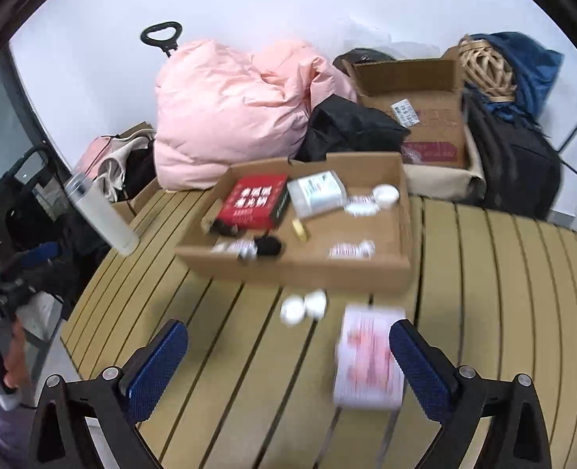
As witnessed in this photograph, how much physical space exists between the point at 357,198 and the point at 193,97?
385 millimetres

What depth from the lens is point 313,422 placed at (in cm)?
19.1

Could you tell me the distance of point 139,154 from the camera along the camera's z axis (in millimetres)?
722

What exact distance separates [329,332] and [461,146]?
46.1 centimetres

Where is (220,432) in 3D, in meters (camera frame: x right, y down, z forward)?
(-0.079, 0.224, 0.201)

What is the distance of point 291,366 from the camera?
0.24 m

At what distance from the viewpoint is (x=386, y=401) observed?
0.579 feet

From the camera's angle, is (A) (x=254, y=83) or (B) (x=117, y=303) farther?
(A) (x=254, y=83)

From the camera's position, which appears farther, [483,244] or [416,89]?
[416,89]

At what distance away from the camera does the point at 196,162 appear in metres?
0.48

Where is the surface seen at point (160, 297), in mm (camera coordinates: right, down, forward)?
(-218, 104, 363)

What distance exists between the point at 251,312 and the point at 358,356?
0.15m

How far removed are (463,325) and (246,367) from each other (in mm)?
261

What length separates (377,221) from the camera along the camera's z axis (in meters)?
0.34

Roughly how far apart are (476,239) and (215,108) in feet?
1.61

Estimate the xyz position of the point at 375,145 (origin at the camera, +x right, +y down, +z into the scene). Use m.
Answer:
(0.141, -0.146, 0.361)

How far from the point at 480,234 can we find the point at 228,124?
458 mm

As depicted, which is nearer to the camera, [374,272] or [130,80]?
[374,272]

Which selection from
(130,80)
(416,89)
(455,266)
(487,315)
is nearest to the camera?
(487,315)

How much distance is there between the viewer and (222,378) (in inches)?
9.72

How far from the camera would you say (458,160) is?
1.349 ft

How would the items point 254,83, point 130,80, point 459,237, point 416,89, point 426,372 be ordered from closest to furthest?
point 426,372
point 459,237
point 416,89
point 254,83
point 130,80

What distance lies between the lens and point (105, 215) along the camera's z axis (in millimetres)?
406
